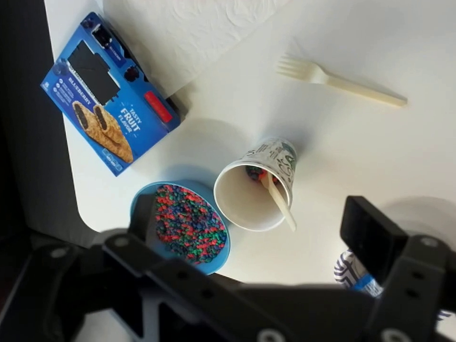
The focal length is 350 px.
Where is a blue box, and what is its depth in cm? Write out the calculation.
Location: (156, 135)
Edge pixels: (65, 45), (151, 147)
Apparent size = sqrt((151 - 65)^2 + (147 - 45)^2) = 133 px
Actual size: about 19.9 cm
Depth = focal length * actual size / apparent size = 350 * 19.9 / 133 = 52.4 cm
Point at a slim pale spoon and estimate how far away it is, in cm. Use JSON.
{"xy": [280, 203], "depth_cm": 39.1}
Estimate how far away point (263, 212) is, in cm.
43.2
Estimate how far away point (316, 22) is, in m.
0.401
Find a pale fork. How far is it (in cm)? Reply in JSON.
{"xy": [350, 88], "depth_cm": 41.1}
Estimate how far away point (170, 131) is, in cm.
50.8
